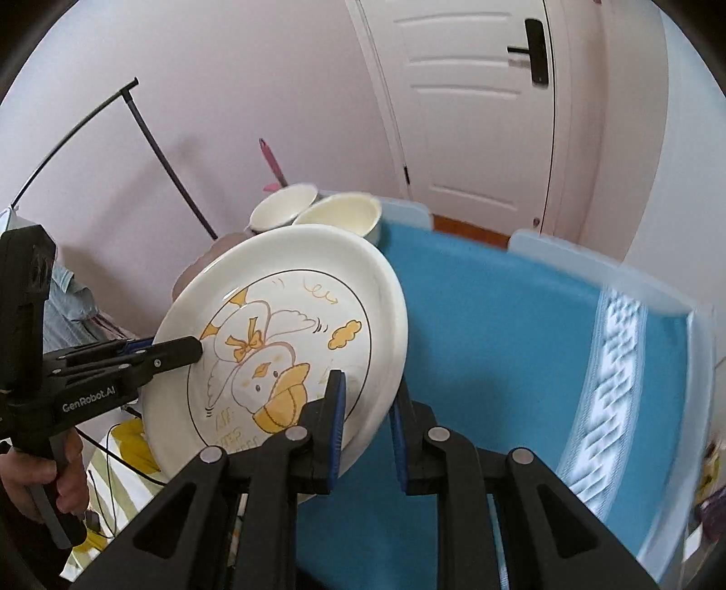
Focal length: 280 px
[request] Tell me if the spot at pixel (349,89) is farther away than the blue cloth located at (499,327). (Y/N)
[reply] Y.
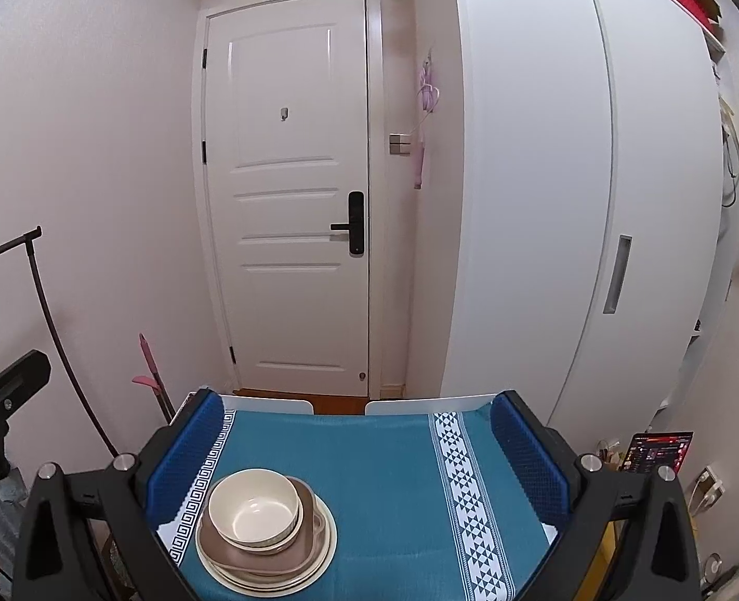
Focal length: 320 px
[request] Tell me if the tall white wardrobe located at (535,207) is farther away than the brown dish located at (310,514). (Y/N)
[reply] Y.
